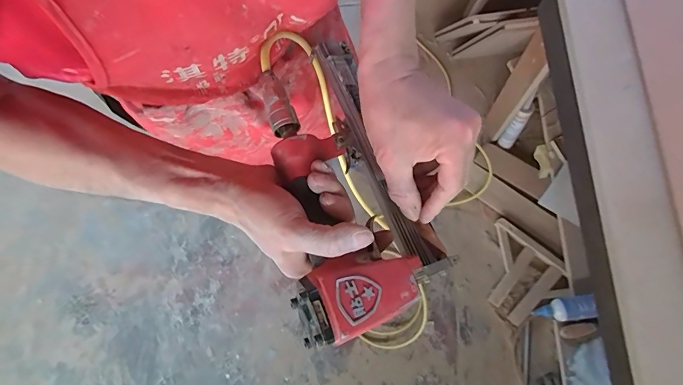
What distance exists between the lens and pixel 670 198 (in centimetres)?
41.5

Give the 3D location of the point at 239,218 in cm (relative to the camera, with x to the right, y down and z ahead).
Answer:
(-7.9, 2.0, 29.0)

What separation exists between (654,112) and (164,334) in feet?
4.591

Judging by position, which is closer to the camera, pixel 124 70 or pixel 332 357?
pixel 124 70

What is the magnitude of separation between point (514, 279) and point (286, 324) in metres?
0.724

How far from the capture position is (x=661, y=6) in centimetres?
42.6

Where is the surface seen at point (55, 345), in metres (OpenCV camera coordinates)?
(-1.020, 0.544, 1.329)

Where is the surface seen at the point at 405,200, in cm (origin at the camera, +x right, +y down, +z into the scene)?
(5.4, 0.7, 31.3)

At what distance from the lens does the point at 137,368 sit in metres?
1.243

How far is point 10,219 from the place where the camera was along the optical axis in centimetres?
143.9

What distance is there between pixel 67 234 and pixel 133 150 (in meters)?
1.378

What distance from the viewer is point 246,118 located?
53.0cm

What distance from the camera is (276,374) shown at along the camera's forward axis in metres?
1.177

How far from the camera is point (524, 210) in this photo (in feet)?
3.719

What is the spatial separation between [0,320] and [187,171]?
163.1 cm

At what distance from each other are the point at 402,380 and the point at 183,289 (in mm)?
776

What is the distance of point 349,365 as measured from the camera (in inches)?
45.25

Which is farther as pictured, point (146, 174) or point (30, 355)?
point (30, 355)

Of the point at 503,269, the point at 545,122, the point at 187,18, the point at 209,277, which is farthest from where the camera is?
the point at 209,277

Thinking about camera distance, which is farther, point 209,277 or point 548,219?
point 209,277

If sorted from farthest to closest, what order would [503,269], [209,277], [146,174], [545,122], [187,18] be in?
[209,277]
[503,269]
[545,122]
[146,174]
[187,18]

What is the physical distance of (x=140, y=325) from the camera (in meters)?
1.280

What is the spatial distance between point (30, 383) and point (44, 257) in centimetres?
43.5
